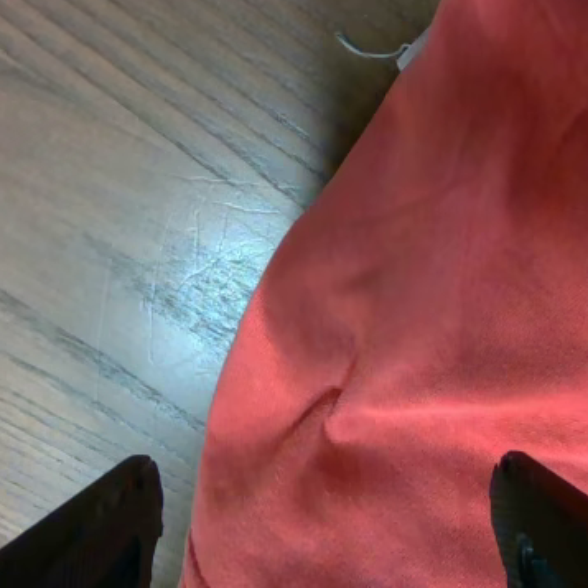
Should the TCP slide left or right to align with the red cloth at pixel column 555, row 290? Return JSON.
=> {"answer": "right"}
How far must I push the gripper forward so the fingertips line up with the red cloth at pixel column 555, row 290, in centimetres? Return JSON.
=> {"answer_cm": 6.4}
